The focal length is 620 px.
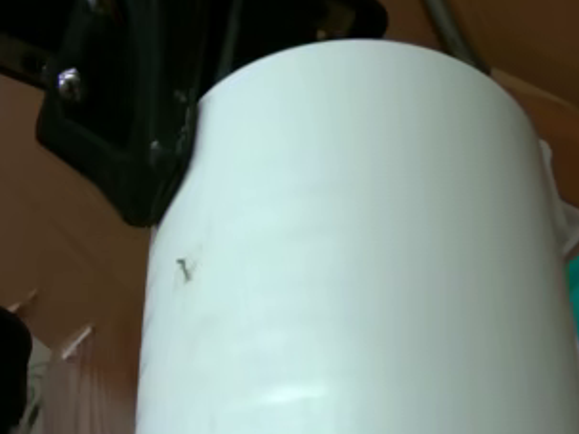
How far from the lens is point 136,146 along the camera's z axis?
11.3cm

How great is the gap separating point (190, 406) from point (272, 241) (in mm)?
24

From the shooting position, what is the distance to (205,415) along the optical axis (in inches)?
3.12

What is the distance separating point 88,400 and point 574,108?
0.744m

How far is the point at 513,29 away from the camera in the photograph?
2.511ft

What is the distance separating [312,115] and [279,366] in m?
0.038

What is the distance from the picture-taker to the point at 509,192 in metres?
0.093

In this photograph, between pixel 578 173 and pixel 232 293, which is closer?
pixel 232 293

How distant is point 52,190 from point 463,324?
34.91 inches

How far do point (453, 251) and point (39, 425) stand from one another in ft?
3.037

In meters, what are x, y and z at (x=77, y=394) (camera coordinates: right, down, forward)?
(-0.294, 0.249, 0.887)

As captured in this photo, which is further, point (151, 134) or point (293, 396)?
point (151, 134)

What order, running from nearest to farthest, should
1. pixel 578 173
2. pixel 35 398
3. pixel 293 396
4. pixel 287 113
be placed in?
pixel 293 396, pixel 287 113, pixel 578 173, pixel 35 398

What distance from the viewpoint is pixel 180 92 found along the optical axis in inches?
4.28

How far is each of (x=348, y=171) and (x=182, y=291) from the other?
0.030m

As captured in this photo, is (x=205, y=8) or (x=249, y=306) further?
(x=205, y=8)

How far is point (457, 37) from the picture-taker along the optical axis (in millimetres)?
924

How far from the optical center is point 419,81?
9.7 centimetres

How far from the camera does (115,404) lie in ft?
2.687

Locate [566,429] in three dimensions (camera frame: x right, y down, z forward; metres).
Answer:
(0.036, 0.028, 0.077)

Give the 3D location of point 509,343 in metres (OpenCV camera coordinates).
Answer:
(0.029, 0.017, 0.079)

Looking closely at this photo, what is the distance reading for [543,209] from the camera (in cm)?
9.8

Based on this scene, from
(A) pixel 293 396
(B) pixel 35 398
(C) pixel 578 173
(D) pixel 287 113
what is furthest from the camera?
(B) pixel 35 398
